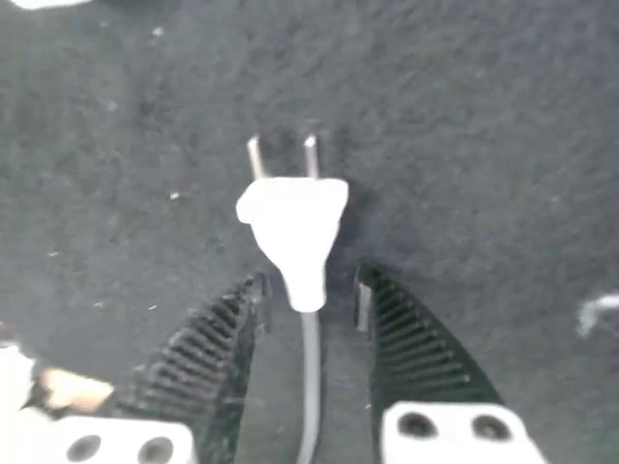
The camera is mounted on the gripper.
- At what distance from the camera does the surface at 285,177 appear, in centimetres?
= 10.9
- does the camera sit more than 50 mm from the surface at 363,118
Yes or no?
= Yes.
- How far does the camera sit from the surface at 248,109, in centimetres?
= 10.2
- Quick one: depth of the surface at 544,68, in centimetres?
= 8.8
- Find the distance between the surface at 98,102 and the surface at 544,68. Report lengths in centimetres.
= 10.0
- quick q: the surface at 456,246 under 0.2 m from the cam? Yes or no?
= Yes.
